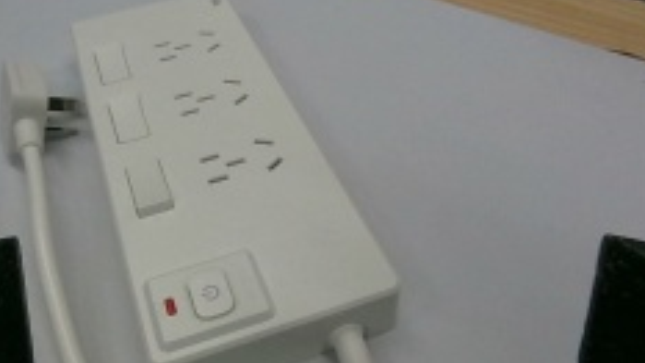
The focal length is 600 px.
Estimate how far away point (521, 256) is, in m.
0.231
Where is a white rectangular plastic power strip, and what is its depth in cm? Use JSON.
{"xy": [258, 267], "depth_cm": 20.6}
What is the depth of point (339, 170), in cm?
26.8
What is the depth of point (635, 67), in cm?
30.0
